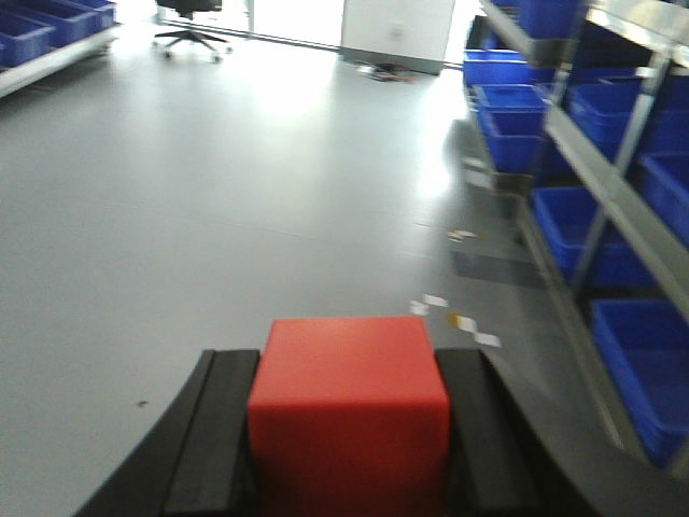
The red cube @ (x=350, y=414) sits nine centimetres from the camera.
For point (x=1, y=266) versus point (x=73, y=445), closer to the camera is point (x=73, y=445).
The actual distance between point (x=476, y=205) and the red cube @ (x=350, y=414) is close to two hundred forty-seven centimetres.
